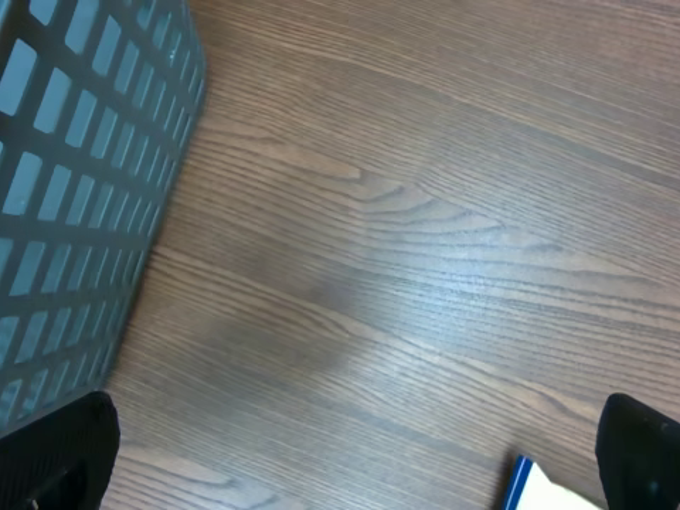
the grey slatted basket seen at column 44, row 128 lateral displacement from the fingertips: left: 12.6 centimetres
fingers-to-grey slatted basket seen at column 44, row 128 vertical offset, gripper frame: up: 3.7 centimetres
